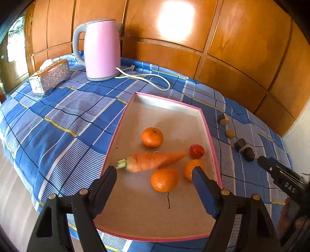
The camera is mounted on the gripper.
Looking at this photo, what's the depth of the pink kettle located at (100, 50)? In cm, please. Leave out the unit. 29.8
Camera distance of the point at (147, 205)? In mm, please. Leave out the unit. 153
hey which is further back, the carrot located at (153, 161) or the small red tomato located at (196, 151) small red tomato
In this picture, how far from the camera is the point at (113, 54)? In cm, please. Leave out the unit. 33.5
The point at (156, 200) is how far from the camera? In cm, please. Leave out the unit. 16.1
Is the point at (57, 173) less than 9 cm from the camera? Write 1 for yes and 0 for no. 0
